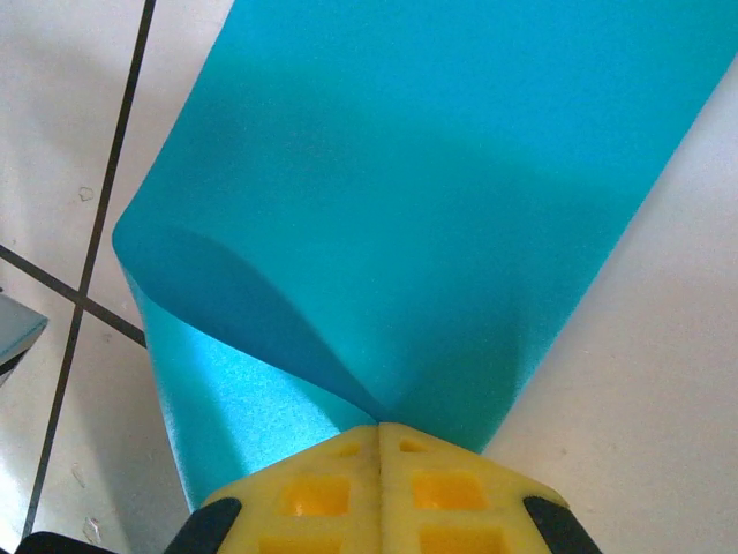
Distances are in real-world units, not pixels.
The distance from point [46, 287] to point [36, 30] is 0.079 m.
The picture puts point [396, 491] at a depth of 0.065 m.
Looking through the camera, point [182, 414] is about 0.115 m away.
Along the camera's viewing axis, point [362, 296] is 0.093 m out.
